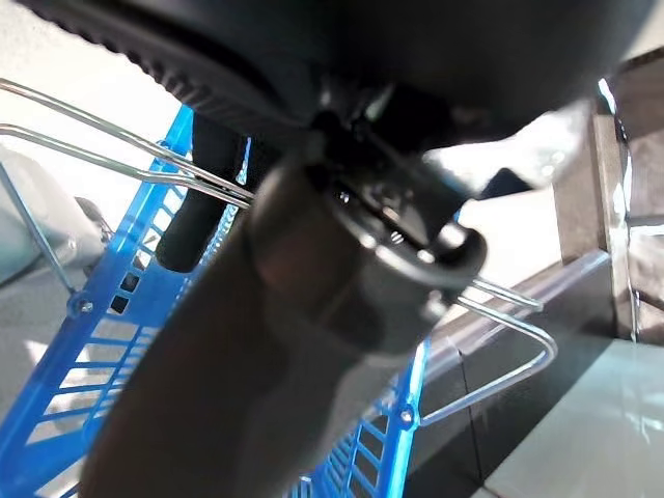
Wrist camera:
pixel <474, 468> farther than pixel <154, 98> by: 6.2 inches.
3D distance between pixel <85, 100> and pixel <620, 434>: 49.7 inches.
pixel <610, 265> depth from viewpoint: 41.7 inches.
